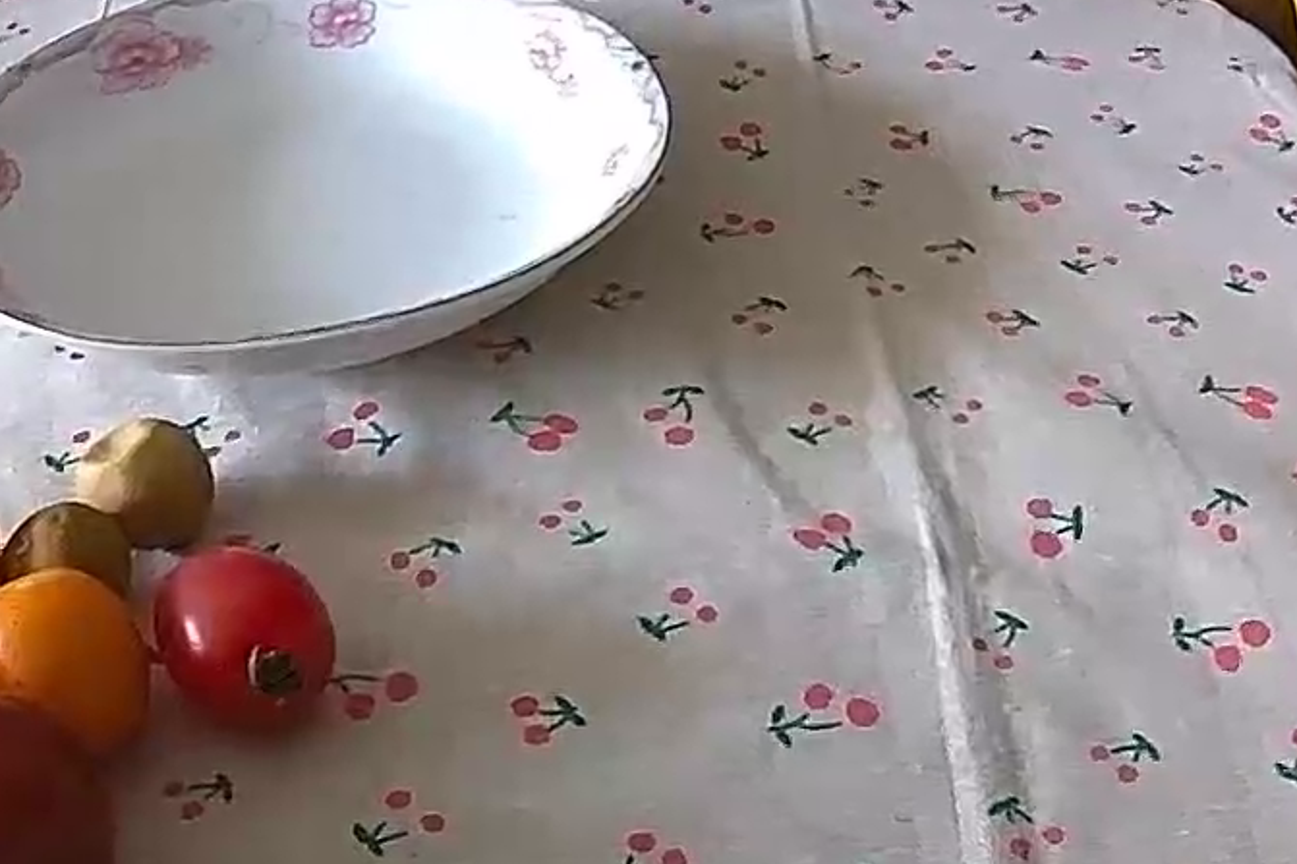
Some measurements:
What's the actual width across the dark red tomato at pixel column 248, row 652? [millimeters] 30
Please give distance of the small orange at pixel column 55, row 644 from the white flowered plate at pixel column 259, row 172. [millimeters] 177
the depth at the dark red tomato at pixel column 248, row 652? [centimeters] 23.1
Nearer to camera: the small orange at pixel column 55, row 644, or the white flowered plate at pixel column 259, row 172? small orange
